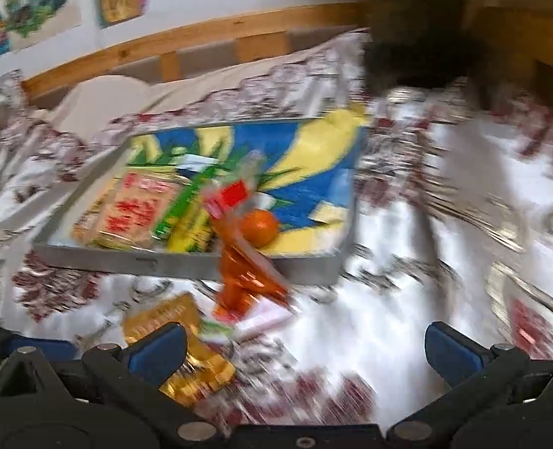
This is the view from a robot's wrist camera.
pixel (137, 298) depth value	30.6 centimetres
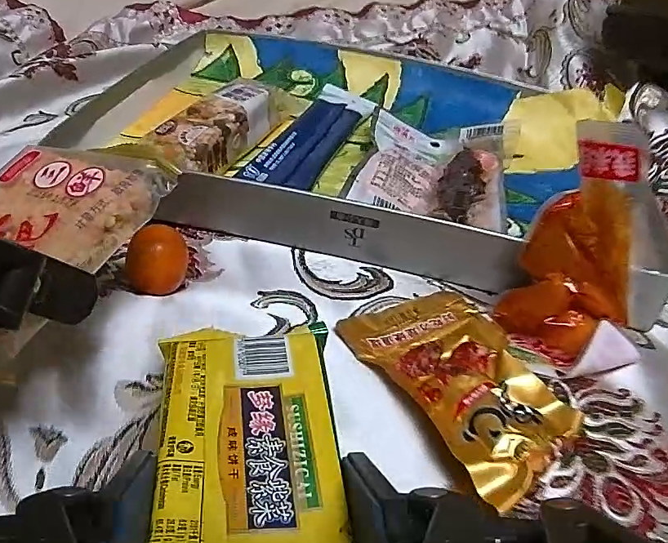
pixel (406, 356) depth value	24.2 centimetres
